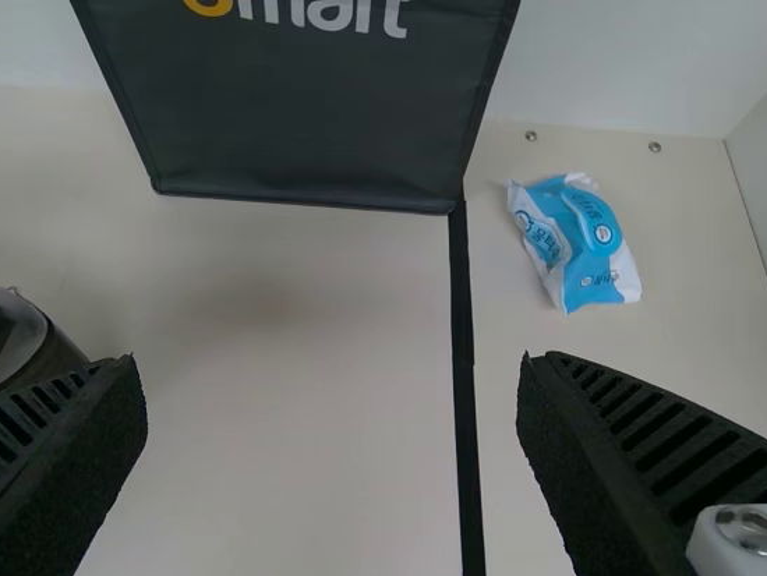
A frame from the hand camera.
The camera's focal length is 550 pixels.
Could you tell me how long the blue-white packet is in the real world?
Options: 12.9 centimetres | 7.5 centimetres | 22.2 centimetres | 38.1 centimetres
12.9 centimetres

The blue-white packet: how wide?
Options: 14.3 centimetres | 8.1 centimetres
8.1 centimetres

How much distance separates the camera from the blue-white packet?
Options: 46.4 centimetres | 79.2 centimetres
46.4 centimetres

